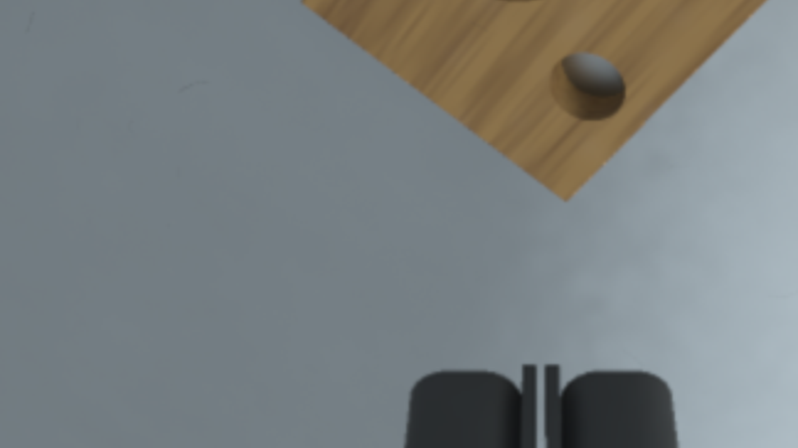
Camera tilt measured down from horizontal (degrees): 47
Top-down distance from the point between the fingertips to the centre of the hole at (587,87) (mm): 41
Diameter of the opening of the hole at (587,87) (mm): 16
